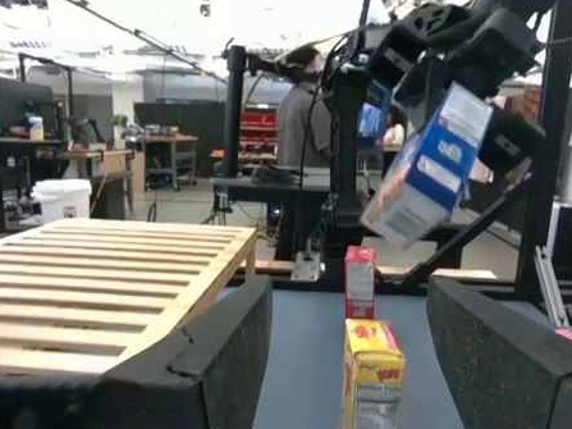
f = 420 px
Taking the point at [442, 255] as the reference, the point at [202, 77] is farther away by 16.6 feet.
In this image, the depth of the point at [124, 197] is roughly 16.1 feet.
Of the point at [31, 91] and the point at [279, 387], the one nearer the lens is the point at [279, 387].
distance from the point at [442, 255] to the point at [124, 197] is roughly 15.4 feet
The range from the camera to the point at [305, 68] is 4.3 feet.
Relative to the camera, the point at [356, 206] sits at a depth of 2.5 feet.
The Euclidean distance from the point at [356, 206] to the point at [202, 77] measures 18.1 feet.
